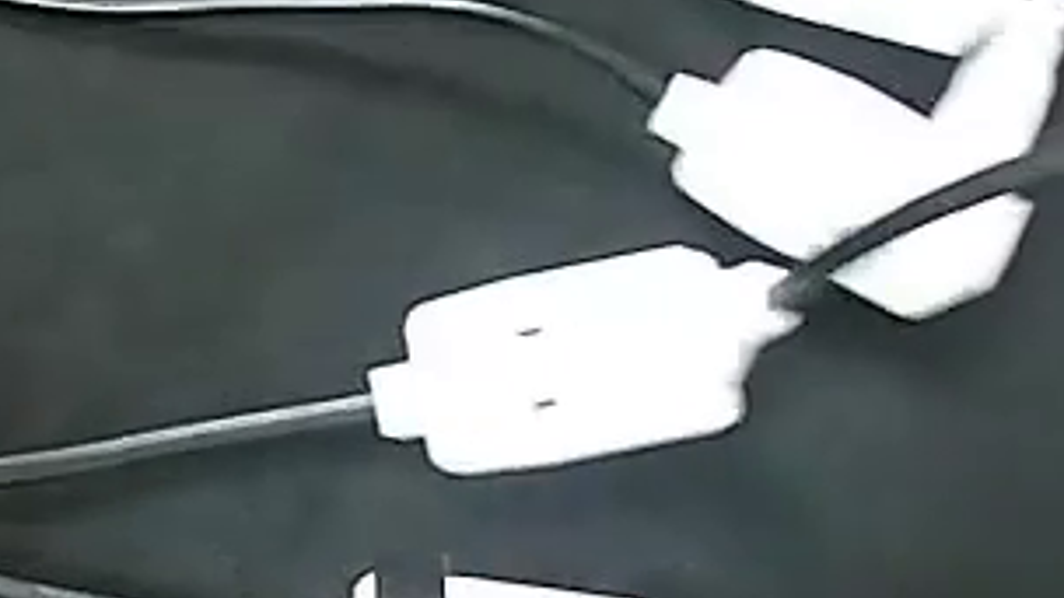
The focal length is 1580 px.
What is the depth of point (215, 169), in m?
0.266
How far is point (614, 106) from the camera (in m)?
0.266
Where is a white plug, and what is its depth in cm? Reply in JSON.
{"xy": [610, 354], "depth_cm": 24.6}
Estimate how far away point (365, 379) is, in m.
0.267
